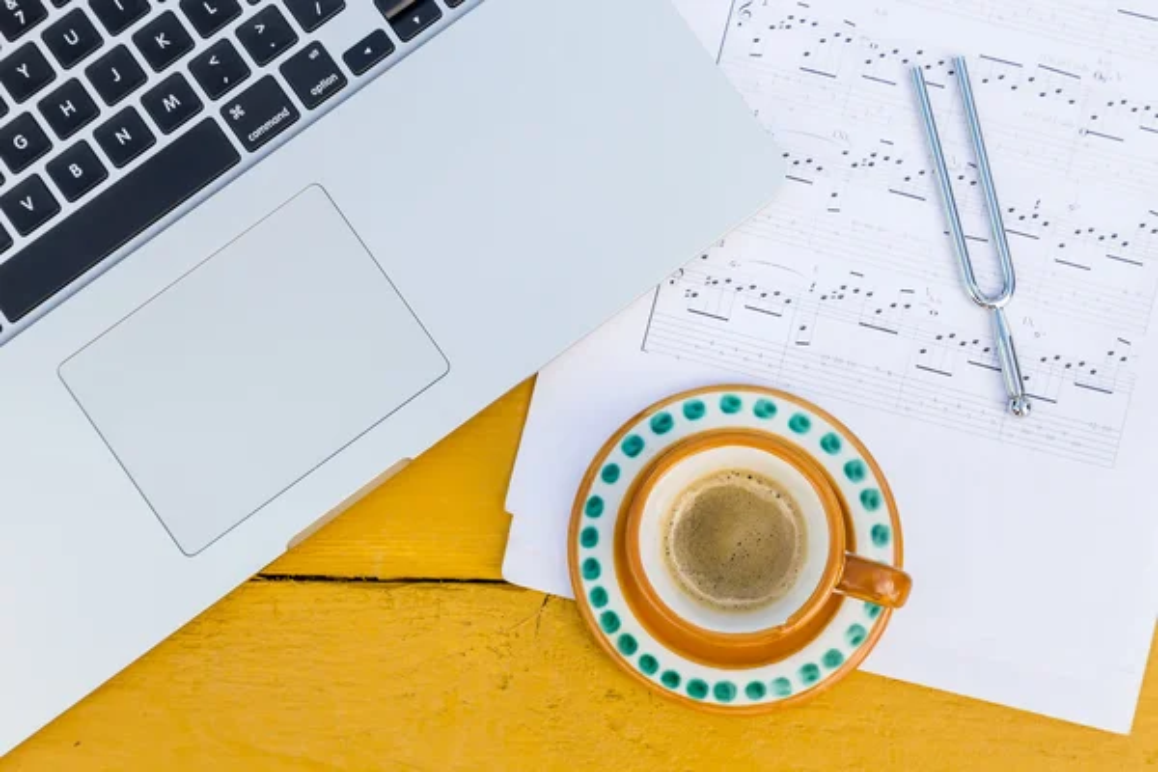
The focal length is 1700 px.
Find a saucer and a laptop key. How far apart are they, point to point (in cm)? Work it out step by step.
Saucer: pixel (606, 545), depth ≈ 56.1 cm
Laptop key: pixel (259, 112), depth ≈ 52.2 cm
Difference across the image ≈ 17.4 cm
Depth difference = 56.1 - 52.2 = 3.9 cm
Distance = √(difference across the image² + depth difference²) = √(17.4² + 3.9²) = 17.8 cm
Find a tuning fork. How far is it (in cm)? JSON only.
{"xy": [996, 230], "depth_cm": 57.0}
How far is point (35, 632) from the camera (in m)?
0.531
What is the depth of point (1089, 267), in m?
0.573
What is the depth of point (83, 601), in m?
0.531
